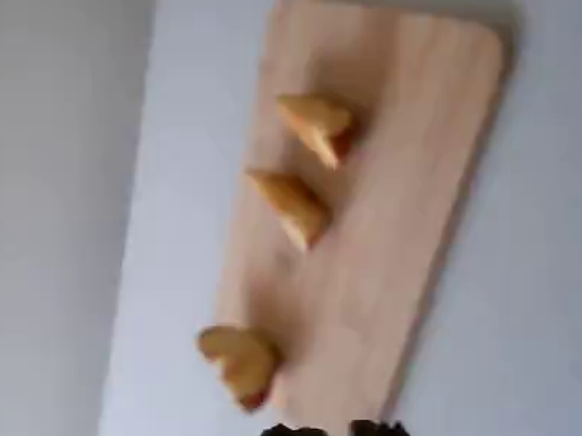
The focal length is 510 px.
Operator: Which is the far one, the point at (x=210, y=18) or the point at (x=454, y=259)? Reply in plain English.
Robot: Of the two, the point at (x=210, y=18) and the point at (x=454, y=259), the farther is the point at (x=210, y=18).
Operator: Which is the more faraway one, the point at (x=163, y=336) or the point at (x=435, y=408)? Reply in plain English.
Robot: Ranking the point at (x=163, y=336) and the point at (x=435, y=408) by depth, the farther comes out as the point at (x=163, y=336).
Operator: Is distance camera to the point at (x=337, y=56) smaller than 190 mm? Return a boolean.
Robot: false
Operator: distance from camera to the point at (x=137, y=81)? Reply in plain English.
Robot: The point at (x=137, y=81) sits 460 mm from the camera.
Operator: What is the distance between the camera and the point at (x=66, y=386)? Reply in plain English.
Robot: The picture puts the point at (x=66, y=386) at a depth of 530 mm.
